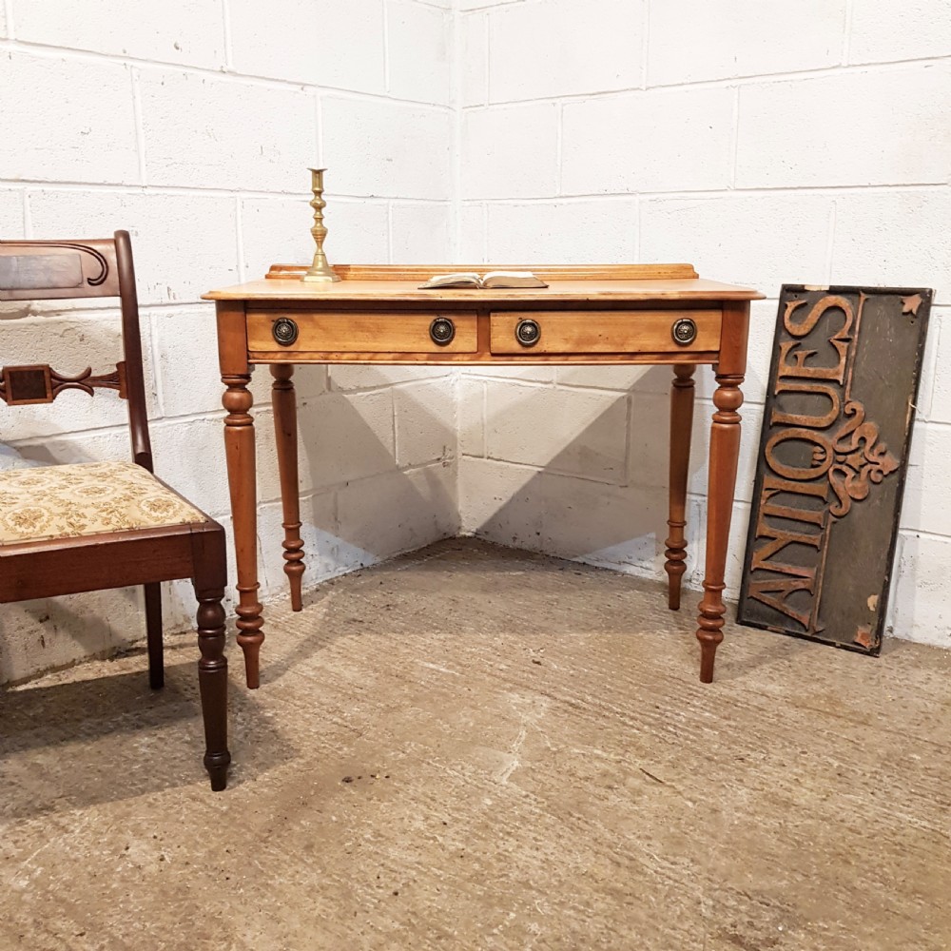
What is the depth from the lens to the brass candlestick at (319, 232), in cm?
197.8
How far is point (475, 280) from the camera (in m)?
1.787
